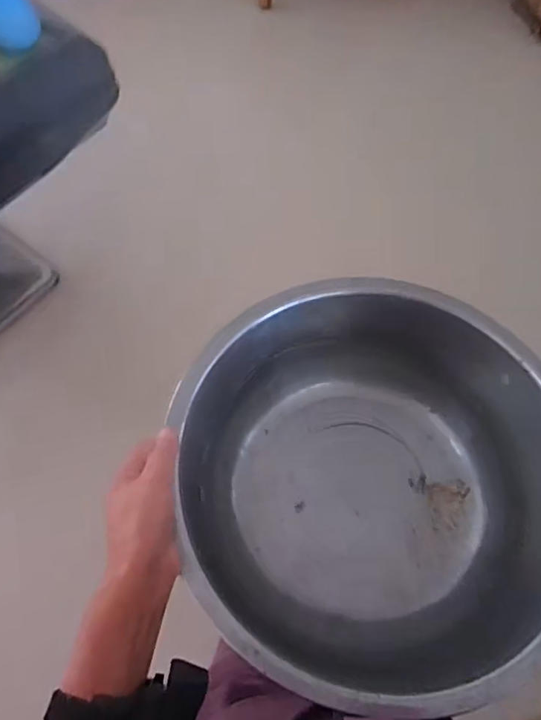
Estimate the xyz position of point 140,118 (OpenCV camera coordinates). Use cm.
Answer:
(-39.7, -73.4, 167.1)

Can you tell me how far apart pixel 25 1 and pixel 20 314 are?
886 millimetres

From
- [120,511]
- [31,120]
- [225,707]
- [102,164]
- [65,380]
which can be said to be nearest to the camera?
[120,511]

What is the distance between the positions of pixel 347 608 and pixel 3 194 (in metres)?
0.980

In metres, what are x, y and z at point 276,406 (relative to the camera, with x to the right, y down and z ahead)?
(0.007, 0.053, 0.607)

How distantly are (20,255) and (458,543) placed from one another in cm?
159.7

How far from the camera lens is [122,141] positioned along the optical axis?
5.365 ft

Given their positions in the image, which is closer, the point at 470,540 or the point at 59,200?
the point at 470,540

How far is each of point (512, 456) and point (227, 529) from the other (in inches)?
11.87

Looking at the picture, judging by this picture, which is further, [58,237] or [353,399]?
[58,237]

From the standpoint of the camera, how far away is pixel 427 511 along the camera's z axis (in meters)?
0.579

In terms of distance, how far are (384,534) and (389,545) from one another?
0.042 feet

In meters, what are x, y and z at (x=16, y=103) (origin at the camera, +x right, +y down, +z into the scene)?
(-0.464, -0.468, 1.005)

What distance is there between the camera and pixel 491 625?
0.474 m

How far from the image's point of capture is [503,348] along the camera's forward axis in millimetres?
537

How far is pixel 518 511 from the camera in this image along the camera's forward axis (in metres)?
0.536

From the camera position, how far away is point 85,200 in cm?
169.4

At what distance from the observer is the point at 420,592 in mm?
541

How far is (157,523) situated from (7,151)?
903 mm

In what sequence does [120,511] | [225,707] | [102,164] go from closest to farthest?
[120,511] < [225,707] < [102,164]

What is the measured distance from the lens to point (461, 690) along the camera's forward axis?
392 millimetres

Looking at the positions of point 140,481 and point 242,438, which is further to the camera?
point 242,438

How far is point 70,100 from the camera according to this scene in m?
1.082
